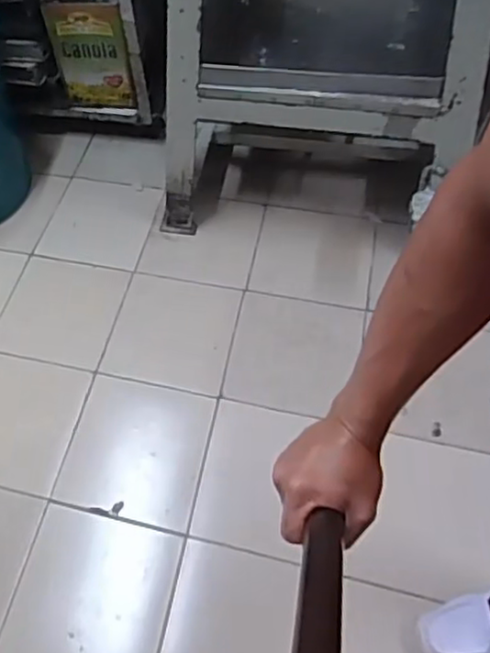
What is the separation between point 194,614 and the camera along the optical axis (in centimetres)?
133.9

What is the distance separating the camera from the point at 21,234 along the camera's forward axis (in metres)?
1.783

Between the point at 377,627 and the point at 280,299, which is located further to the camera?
the point at 280,299

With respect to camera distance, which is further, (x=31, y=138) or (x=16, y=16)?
(x=31, y=138)

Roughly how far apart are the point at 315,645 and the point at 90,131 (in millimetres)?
1808

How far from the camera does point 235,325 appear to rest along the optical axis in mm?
1630

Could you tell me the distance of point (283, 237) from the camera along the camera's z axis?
178.6cm

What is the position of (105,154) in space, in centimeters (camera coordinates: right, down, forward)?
(-43.9, -54.5, 198.2)

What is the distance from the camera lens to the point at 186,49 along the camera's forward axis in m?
1.342

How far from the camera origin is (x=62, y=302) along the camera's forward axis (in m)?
1.682

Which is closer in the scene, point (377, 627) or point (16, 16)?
point (377, 627)

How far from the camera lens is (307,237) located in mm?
1789

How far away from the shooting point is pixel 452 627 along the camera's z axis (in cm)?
128.0

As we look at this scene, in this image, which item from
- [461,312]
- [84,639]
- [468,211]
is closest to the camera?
[468,211]

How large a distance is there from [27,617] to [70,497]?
0.224 metres

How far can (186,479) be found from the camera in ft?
4.765

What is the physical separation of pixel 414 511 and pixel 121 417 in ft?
2.126

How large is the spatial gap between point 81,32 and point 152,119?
32.2cm

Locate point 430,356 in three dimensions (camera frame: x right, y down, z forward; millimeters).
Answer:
(139, 18, 533)

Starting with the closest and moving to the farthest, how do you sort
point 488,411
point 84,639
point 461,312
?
point 461,312
point 84,639
point 488,411

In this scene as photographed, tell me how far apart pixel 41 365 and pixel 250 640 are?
0.729m

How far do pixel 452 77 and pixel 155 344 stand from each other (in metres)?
0.888

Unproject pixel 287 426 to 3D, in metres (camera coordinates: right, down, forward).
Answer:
(0.085, 0.205, 1.501)
